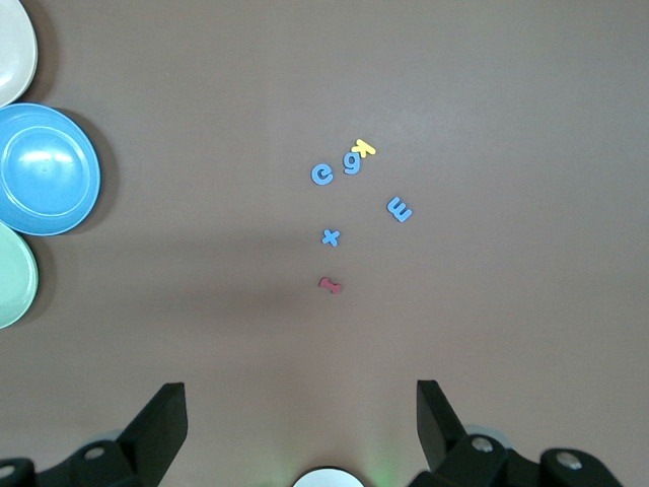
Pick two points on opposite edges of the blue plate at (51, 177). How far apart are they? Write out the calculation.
Physical size ≈ 19.1 cm
Opposite edges: (50, 109), (50, 234)
Size in pixels = 234 − 109 = 125 px
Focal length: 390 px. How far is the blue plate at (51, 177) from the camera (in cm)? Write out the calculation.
Depth = focal length × physical size / size in pixels = 390 × 19.1 / 125 = 59.6 cm
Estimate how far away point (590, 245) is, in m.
0.621
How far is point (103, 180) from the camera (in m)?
0.618
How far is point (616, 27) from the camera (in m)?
0.560
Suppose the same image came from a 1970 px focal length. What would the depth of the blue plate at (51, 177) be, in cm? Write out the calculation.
Depth = focal length × physical size / size in pixels = 1970 × 19.1 / 125 = 301.0 cm
